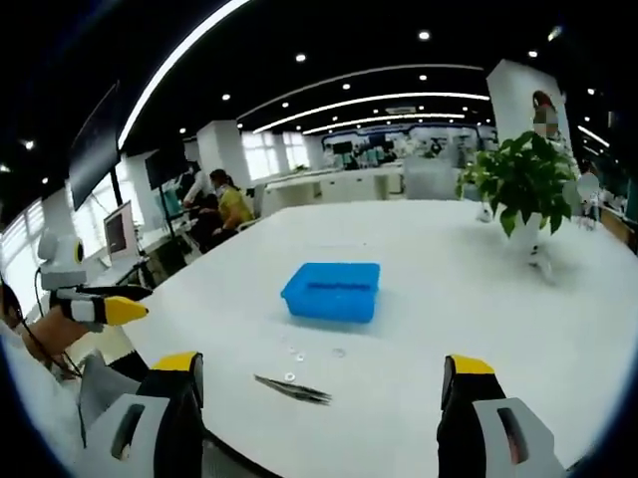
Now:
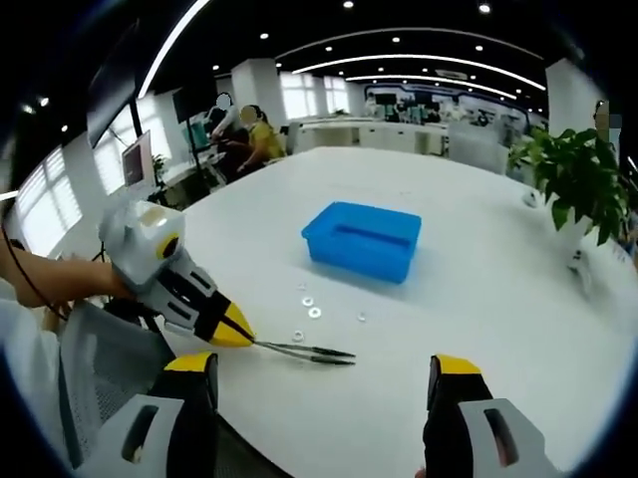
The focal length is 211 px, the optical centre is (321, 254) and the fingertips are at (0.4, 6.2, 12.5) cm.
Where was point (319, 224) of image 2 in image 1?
[294, 285]
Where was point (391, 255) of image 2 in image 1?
[357, 300]
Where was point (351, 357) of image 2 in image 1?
[329, 396]
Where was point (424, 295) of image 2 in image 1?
[391, 327]
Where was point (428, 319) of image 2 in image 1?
[396, 346]
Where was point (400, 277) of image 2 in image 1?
[367, 317]
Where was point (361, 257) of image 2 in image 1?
[332, 306]
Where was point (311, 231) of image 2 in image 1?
[288, 291]
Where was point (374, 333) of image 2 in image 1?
[351, 368]
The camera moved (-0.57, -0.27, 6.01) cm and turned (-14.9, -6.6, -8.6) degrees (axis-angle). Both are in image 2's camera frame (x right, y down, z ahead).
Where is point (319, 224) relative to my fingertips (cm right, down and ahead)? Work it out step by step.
Match in image 1: (294, 285)
Lens distortion: small
Without the rotation = (294, 285) rotated by (14.9, 6.6, 8.6) degrees = (318, 227)
Disparity in y = 227 - 224 = 3 px, too small to triangulate
Estimated depth ≈ 35.9 cm
Right of the camera = (x - centre x) × depth / focal length = (319 - 321) × 35.9 / 211 = -0.3 cm
Down from the camera = (y - centre y) × depth / focal length = (224 - 254) × 35.9 / 211 = -5.1 cm
Offset = (right, down, depth) - fingertips = (-0.3, -5.1, 35.9) - (0.4, 6.2, 12.5) = (-0.7, -11.3, 23.4) cm
Between the fingers? no
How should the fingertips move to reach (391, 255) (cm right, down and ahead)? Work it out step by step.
Match in image 1: (357, 300)
Lens distortion: too large to triangulate
Estimated depth ≈ 26.0 cm
Right of the camera ≈ 8.9 cm
Down from the camera ≈ 0.2 cm
Offset = (right, down, depth) - fingertips = (8.9, 0.2, 26.0) - (0.4, 6.2, 12.5) = (8.5, -6.0, 13.5) cm
Between the fingers? no
